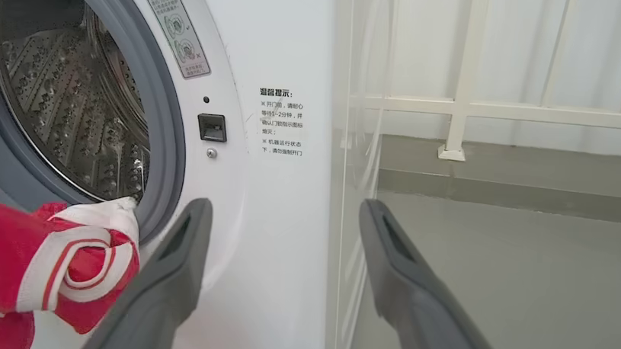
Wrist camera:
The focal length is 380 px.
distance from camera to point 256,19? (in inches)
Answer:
It's about 8.6 in away.
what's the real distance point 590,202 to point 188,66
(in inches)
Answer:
Roughly 44.5 in.
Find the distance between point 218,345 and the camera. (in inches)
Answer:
14.8 in from the camera.
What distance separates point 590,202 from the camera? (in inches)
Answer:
40.7 in from the camera.
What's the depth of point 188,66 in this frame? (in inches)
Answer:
Looks like 10.4 in.
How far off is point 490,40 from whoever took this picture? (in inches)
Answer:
Close to 41.4 in.
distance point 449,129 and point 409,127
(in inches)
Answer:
I get 5.2 in.
